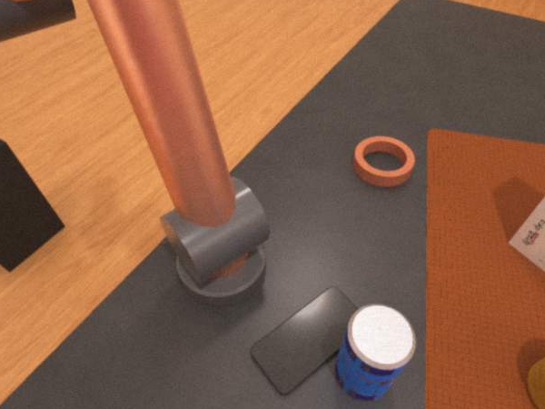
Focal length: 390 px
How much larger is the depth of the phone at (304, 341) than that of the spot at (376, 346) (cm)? 11.9 centimeters
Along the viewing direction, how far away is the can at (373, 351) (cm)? 37.2 centimeters
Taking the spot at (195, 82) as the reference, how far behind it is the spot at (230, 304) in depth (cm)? 16.1 centimeters
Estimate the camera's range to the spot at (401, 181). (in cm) 67.1 centimeters
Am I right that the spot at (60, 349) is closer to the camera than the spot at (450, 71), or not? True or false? true
